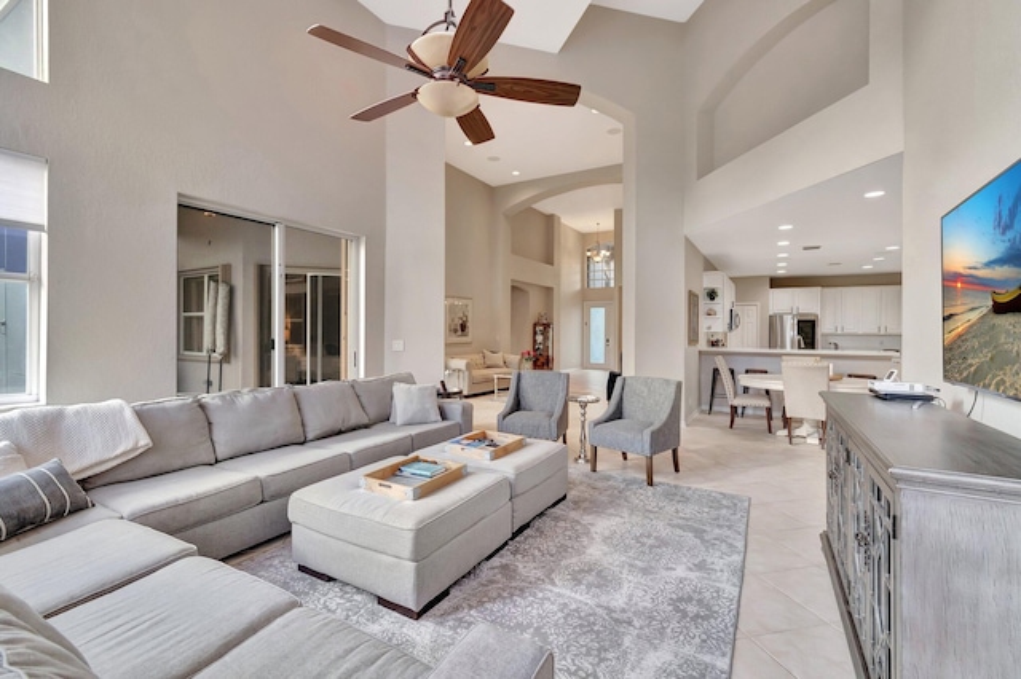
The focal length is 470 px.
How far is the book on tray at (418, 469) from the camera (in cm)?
267.6
